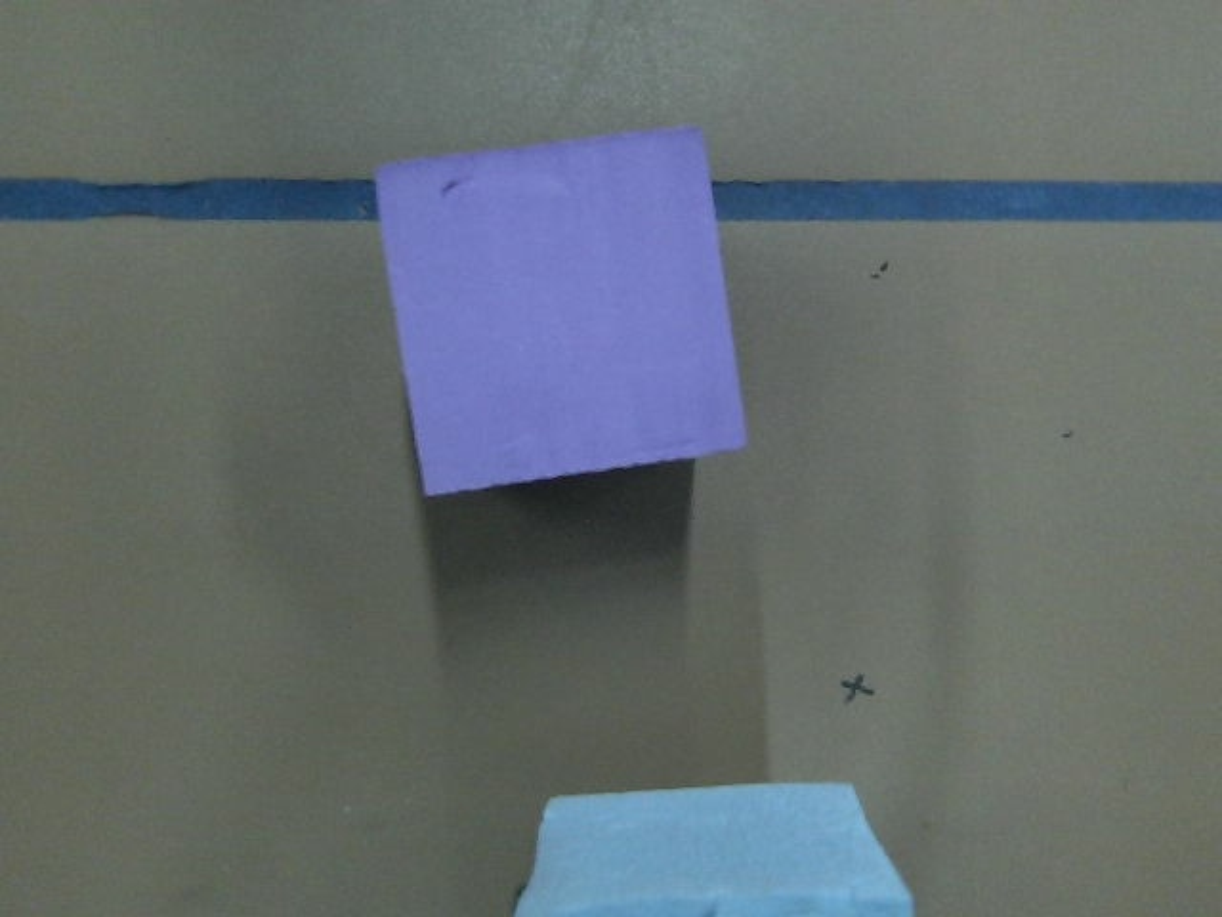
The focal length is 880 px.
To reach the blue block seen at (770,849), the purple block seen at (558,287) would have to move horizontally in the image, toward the right.
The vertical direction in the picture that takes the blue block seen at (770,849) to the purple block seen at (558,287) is up.
